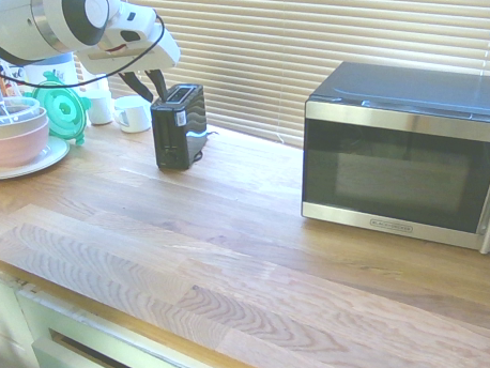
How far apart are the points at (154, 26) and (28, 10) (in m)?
0.204
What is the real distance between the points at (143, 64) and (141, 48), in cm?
3.7
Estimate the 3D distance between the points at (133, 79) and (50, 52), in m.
0.215
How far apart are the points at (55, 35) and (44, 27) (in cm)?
1.6
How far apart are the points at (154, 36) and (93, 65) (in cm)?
17.0
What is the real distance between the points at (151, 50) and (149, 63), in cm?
3.3
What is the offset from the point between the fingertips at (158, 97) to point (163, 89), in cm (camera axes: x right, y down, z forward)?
2.1, -0.8, -4.1
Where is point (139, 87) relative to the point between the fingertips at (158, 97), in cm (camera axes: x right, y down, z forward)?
-2.9, -1.4, -3.4
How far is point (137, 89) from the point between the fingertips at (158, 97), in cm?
4.8
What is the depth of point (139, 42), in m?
0.740
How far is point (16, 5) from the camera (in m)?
0.601
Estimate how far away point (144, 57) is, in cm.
78.2
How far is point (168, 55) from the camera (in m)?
0.765
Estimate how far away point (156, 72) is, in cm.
82.9
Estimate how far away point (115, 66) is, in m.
0.817
